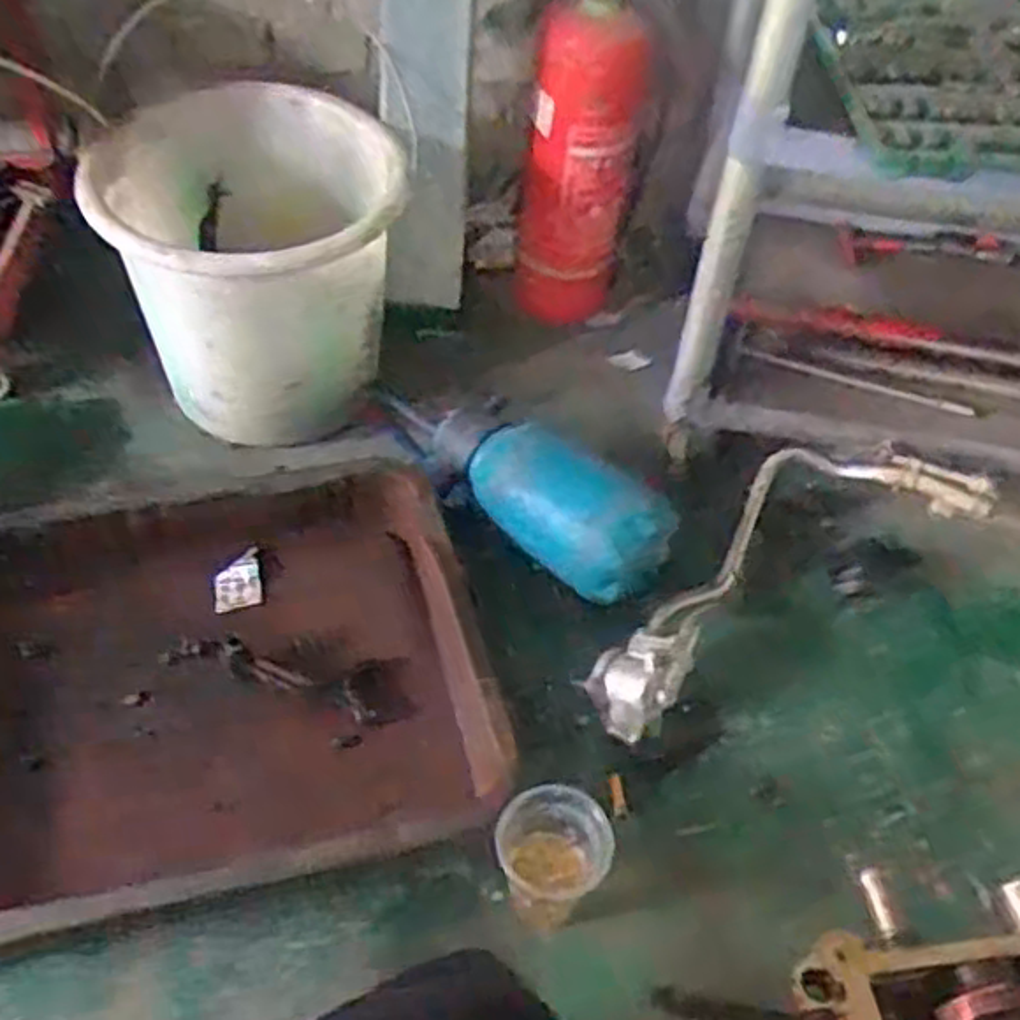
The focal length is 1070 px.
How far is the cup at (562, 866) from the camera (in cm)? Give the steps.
Edge pixels: (549, 783), (549, 930)
Real size ≈ 12.4 cm
Apparent size = 930 − 783 = 147 px
Depth = focal length × real size / apparent size = 1070 × 12.4 / 147 = 90.3 cm
